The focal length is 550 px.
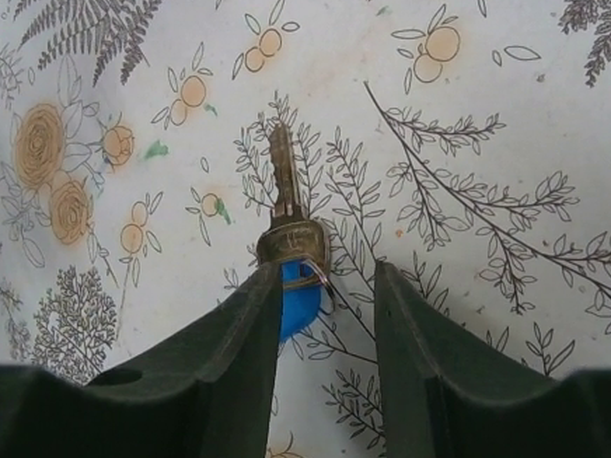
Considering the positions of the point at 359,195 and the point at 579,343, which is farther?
the point at 359,195

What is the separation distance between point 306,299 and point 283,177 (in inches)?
1.52

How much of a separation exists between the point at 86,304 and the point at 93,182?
50 millimetres

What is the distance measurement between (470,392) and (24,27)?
28.3 cm

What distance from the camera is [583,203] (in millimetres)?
126

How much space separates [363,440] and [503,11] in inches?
4.79

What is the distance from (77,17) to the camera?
24.4 cm

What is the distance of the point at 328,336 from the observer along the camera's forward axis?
163 millimetres

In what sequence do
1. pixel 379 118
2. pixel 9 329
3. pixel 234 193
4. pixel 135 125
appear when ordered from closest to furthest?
1. pixel 379 118
2. pixel 234 193
3. pixel 135 125
4. pixel 9 329

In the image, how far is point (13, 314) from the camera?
0.257 metres

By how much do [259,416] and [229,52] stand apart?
0.429 feet

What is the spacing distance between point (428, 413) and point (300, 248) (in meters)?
0.104

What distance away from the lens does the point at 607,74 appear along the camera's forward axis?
0.124 m

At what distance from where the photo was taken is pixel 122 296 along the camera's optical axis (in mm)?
216

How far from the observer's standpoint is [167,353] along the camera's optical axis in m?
0.088

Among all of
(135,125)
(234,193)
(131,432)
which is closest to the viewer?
(131,432)

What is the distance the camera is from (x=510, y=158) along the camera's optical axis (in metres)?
0.136

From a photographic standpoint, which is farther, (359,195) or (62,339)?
(62,339)

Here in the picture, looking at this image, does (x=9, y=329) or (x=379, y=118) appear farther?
(x=9, y=329)

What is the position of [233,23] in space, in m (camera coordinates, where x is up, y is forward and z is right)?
(0.072, 0.191, -0.025)

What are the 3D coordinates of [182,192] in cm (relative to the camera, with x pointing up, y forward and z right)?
(1.3, 20.0, -4.4)

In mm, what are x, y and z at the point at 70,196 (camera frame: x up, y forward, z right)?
(14, 238, -100)

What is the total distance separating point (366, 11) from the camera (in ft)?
0.529
